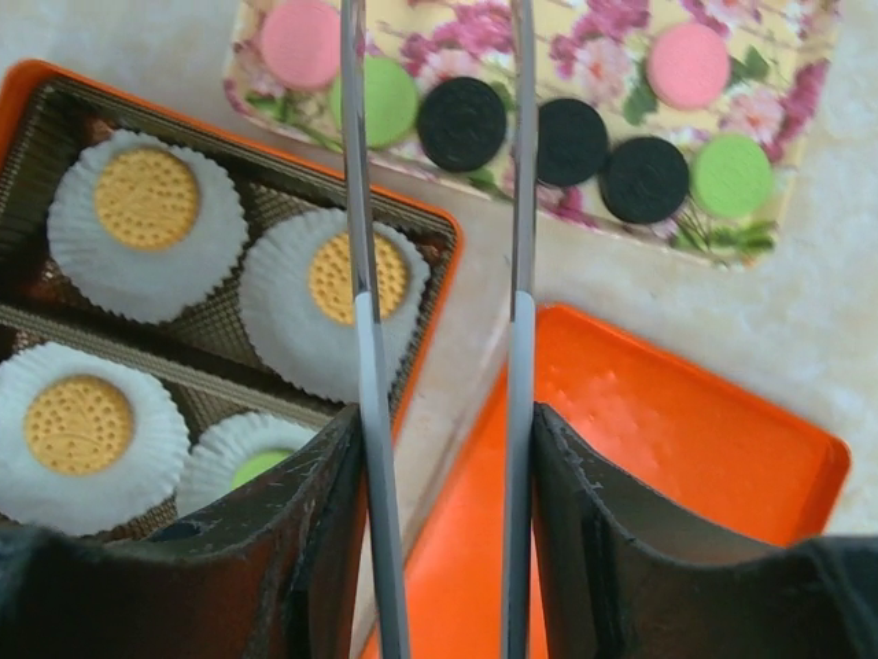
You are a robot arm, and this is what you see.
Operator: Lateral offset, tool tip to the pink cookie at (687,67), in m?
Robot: right by 0.121
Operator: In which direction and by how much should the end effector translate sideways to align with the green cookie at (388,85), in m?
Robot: left by 0.036
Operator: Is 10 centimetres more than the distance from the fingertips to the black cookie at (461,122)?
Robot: No.
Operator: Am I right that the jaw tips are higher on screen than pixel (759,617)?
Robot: Yes.
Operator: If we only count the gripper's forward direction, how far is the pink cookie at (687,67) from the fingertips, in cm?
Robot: 22.8
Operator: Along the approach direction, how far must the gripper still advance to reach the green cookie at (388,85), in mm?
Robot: 207
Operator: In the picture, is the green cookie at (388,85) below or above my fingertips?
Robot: Above.
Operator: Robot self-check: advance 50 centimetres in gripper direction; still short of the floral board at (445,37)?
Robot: No.
